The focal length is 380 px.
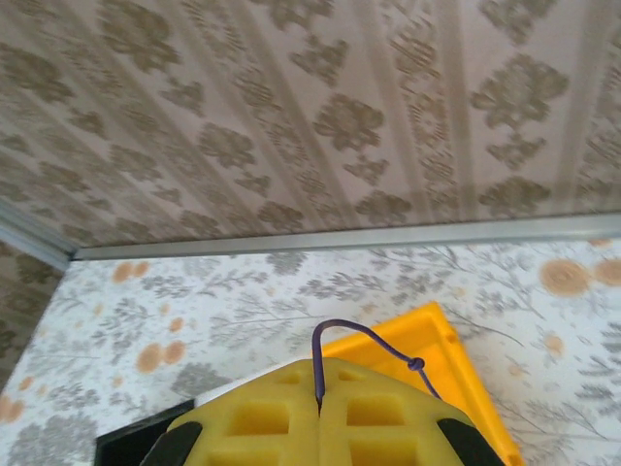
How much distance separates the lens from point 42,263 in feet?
2.35

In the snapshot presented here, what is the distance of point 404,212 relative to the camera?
1.500ft

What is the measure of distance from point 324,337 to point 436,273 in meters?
0.14

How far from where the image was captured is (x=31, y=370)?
58.3cm

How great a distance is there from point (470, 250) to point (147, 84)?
36.9 cm

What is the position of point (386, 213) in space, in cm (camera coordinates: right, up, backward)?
(9.0, 2.4, -46.6)

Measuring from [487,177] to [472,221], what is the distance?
80 mm

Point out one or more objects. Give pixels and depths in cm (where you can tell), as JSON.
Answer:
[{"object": "yellow bin", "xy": [458, 361], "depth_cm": 29.0}, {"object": "dark strand", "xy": [415, 364]}]

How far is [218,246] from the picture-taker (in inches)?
22.86

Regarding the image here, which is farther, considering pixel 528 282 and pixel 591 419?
pixel 528 282

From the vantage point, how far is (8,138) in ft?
1.54

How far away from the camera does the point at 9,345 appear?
2.154ft

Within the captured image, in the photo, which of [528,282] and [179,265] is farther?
[179,265]

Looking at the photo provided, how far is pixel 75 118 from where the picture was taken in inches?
16.37

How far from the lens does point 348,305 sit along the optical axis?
43.4 cm

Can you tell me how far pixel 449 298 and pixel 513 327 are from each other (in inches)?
2.54

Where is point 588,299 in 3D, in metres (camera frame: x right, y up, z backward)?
(0.253, -0.061, -0.344)

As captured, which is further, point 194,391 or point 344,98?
point 194,391
